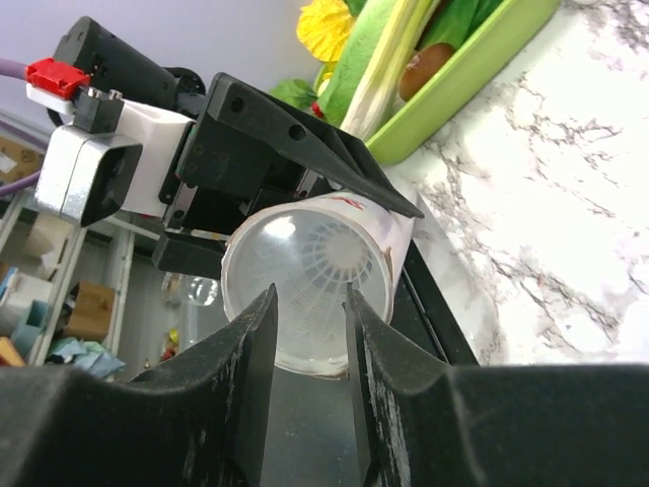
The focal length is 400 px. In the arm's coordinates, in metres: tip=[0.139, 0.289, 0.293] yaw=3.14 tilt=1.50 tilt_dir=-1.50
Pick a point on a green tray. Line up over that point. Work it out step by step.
Green tray: at (517, 20)
Going straight down, the gripper lands at: (575, 407)
Gap right in the image ≈ 0.092 m (measured parallel to the ground, though from here the point appears left of the landing spot)
Gap up in the image ≈ 0.378 m
Image right, in the arm's axes = (cos(yaw), sin(yaw)) = (cos(3.14), sin(3.14)) = (-1.000, 0.002)
Image up, in the arm's axes = (-sin(yaw), cos(yaw)) = (-0.002, -1.000)
Move = gap right × image right + gap up × image up = 0.092 × (-1.000, 0.002) + 0.378 × (-0.002, -1.000) = (-0.093, -0.378) m
Goal = tip + move = (0.139, 0.289) + (-0.093, -0.378) = (0.046, -0.089) m
Length of the move = √((-0.093)² + (-0.378)²) = 0.389 m
Already lined up (within 0.02 m)? 0.389 ≥ 0.02, so no
